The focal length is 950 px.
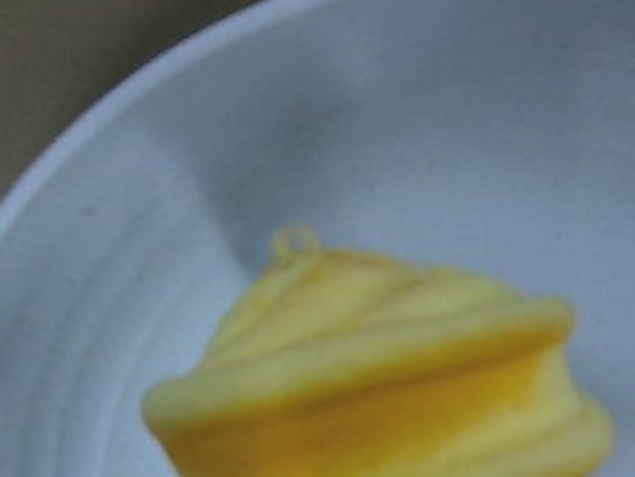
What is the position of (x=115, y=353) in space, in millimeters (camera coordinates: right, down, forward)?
(-34, 19, 162)

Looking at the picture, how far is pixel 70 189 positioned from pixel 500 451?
0.238 feet

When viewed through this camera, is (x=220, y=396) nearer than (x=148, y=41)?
Yes

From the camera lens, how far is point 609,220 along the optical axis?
16.1 centimetres

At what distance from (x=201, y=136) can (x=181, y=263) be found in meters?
0.023

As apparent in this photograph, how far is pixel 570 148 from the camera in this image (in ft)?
0.516

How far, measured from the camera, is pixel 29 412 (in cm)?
15.7

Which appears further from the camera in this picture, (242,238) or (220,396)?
(242,238)

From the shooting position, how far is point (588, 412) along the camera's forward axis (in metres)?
0.121

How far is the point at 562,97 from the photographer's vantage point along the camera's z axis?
0.503 ft

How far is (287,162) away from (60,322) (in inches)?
1.76

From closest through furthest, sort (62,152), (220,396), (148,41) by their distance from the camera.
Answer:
(220,396), (62,152), (148,41)

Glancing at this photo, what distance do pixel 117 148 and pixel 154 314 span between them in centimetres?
3.2

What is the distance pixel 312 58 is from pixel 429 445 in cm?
6.3

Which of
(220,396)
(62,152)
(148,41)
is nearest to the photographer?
(220,396)

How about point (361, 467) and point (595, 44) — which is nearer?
point (361, 467)

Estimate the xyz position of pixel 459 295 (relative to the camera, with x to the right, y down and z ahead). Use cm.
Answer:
(1.8, 0.7, 12.0)

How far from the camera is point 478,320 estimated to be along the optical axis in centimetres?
11.4

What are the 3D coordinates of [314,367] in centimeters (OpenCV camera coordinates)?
(0.0, 1.5, 11.0)

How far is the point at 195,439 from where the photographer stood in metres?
0.112

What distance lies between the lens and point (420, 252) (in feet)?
0.536

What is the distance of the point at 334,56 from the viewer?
0.146 meters
